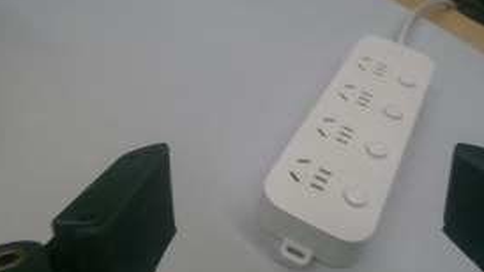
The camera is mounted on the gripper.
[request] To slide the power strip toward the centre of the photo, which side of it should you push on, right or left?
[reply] right
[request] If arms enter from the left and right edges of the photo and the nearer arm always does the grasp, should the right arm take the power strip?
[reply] yes
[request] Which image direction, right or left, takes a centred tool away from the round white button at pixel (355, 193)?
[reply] left
